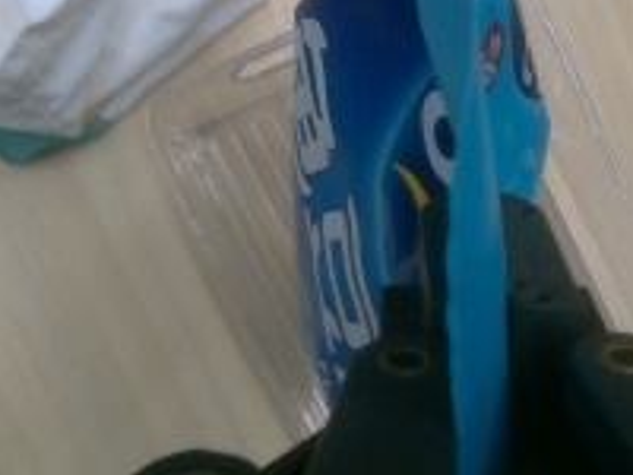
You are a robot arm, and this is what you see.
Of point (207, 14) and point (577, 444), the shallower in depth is point (577, 444).
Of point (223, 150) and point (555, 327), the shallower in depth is point (555, 327).
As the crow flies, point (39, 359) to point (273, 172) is 139 millimeters.
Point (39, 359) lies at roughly 344 millimeters from the camera.
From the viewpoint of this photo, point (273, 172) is 339 millimeters away.
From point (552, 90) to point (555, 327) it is 288 millimeters.
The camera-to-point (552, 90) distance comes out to 335 millimeters.
